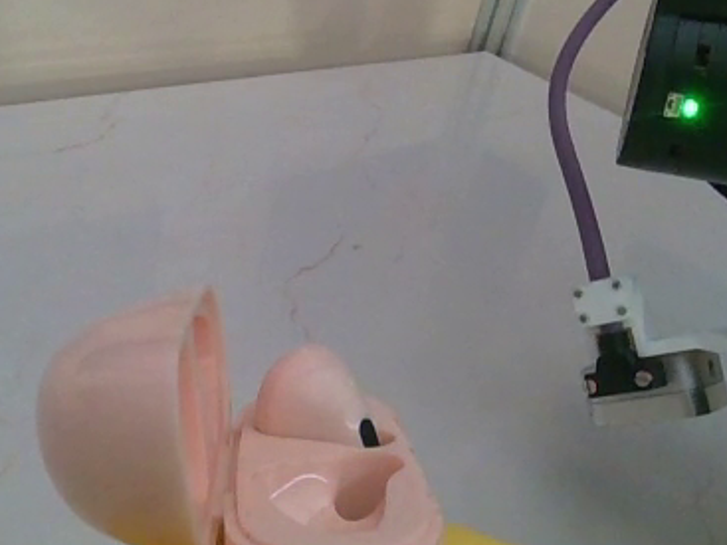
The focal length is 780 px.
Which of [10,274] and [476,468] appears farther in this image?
[10,274]

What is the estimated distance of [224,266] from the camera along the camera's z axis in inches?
15.43

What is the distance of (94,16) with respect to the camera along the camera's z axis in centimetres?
53.2

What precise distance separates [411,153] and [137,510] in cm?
50.8

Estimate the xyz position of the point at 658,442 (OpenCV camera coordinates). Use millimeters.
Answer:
(132, 77, 355)

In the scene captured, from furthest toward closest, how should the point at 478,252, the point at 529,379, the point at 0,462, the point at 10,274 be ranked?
the point at 478,252, the point at 529,379, the point at 10,274, the point at 0,462

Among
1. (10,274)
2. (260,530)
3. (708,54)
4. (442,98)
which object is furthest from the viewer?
(442,98)

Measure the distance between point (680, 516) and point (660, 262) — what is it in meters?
0.23

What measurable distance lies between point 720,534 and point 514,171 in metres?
0.32

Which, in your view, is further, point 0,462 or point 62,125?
point 62,125

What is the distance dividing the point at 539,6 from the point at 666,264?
0.43m

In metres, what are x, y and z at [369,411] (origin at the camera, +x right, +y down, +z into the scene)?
(0.001, 0.016, 0.090)

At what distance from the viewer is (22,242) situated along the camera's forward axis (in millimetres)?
370

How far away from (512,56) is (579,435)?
0.61 meters

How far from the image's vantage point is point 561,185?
577 millimetres

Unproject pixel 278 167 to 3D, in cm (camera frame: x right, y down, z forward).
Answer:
(-5.5, -6.7, 49.6)

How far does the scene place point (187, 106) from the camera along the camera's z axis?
544mm

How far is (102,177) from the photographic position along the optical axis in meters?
0.44

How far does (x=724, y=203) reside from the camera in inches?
24.32

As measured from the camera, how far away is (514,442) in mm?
332

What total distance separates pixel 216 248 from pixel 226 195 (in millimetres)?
58

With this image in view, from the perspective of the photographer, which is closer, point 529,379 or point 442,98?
point 529,379

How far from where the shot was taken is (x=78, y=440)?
65 millimetres
